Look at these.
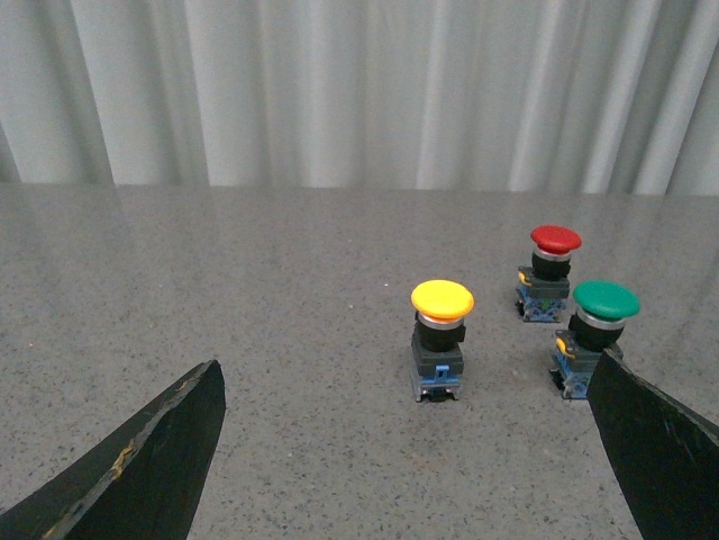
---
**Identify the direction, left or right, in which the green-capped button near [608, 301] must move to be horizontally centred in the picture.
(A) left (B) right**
(A)

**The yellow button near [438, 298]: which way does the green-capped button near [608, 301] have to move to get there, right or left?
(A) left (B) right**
(A)

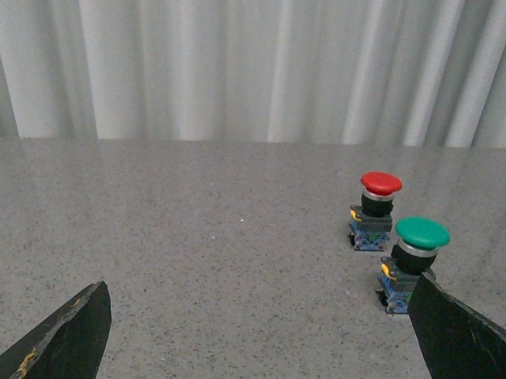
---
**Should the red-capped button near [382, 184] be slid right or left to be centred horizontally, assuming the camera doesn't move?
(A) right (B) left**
(B)

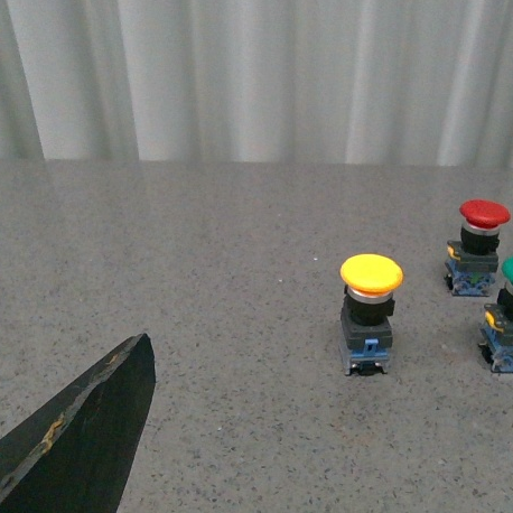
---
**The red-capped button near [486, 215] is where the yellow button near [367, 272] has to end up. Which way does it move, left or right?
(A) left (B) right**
(B)

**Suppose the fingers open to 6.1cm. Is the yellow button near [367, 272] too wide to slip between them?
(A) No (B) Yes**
(A)

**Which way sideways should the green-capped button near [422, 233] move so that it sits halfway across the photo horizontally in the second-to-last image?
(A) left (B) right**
(A)

